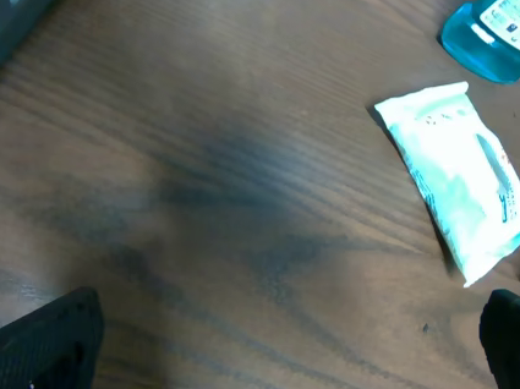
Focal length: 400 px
From the point of view of a person staring straight into this camera, is the white wipes pack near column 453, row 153 toward their left or right?
A. right
B. left

B

Suppose the white wipes pack and a cup placed at the exact middle of the image trade positions. Which way does the white wipes pack travel, left or right?
A. right
B. left

B

